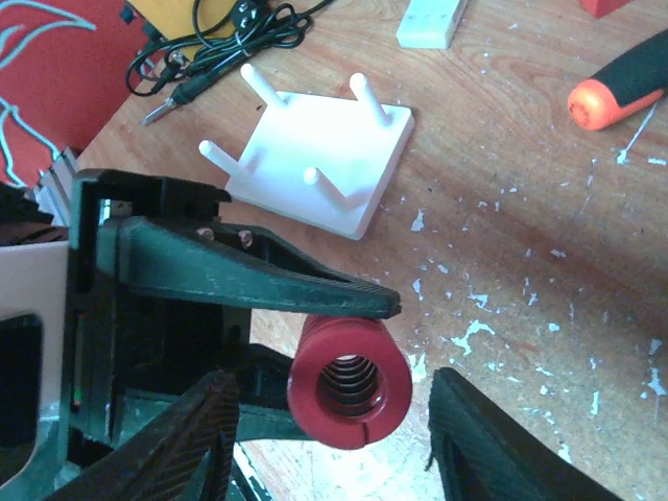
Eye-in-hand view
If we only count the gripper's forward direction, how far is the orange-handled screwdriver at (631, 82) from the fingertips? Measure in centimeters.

20.1 cm

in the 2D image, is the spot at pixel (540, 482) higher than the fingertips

No

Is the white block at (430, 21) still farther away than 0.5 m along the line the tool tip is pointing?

No

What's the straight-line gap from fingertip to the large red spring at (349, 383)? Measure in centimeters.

1.2 cm

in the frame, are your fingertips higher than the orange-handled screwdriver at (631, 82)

No

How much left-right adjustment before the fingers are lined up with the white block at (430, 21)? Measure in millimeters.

82 mm right

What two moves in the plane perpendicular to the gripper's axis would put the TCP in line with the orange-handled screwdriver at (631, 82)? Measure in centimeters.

18.2 cm right, 5.2 cm up

